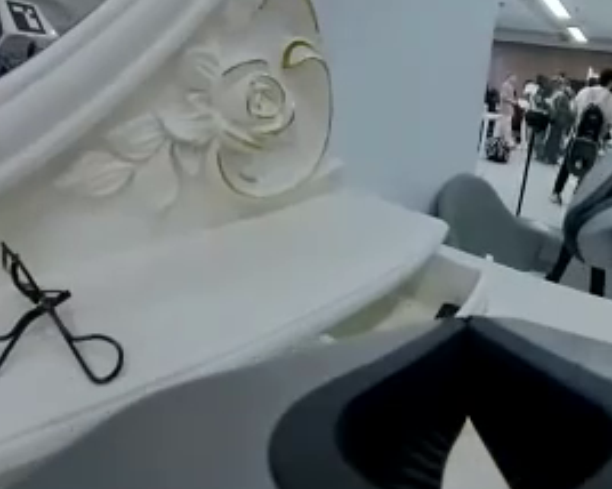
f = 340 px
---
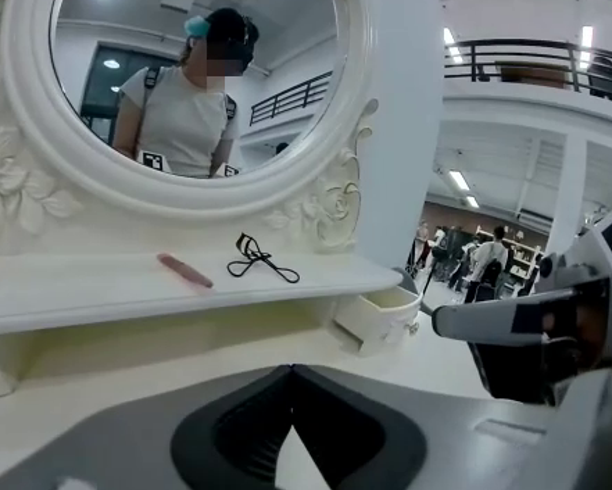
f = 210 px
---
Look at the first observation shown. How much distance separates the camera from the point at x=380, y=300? 24 cm
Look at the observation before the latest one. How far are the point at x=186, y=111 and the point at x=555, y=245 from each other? 83 cm
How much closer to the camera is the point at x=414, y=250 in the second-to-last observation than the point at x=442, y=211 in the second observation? 362 cm
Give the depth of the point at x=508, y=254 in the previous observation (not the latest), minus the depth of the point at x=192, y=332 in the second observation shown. 48 cm
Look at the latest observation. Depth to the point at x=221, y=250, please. 26 cm
